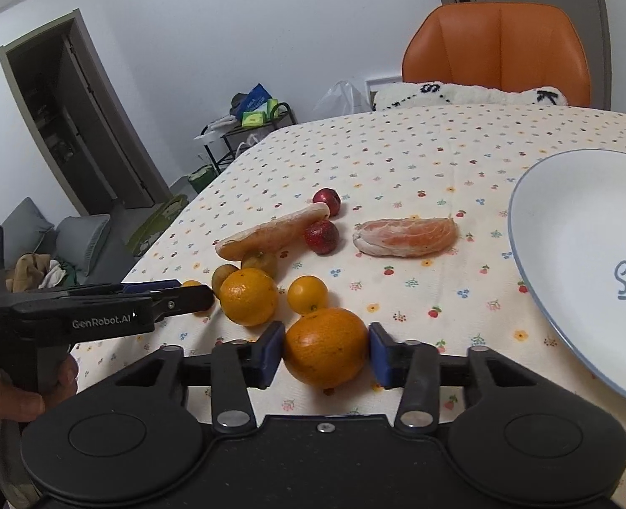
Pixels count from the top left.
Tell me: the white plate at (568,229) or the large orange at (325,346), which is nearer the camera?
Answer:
The large orange.
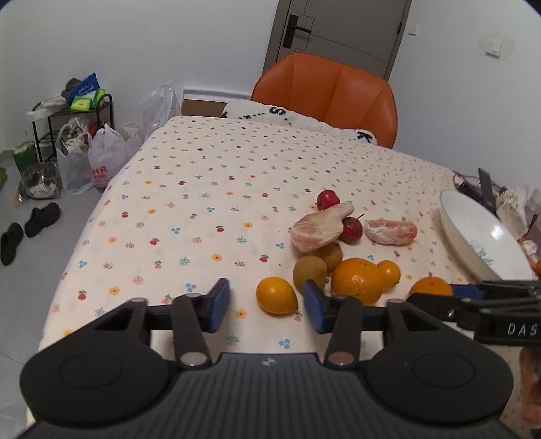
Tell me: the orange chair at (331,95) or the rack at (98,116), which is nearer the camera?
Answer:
The orange chair.
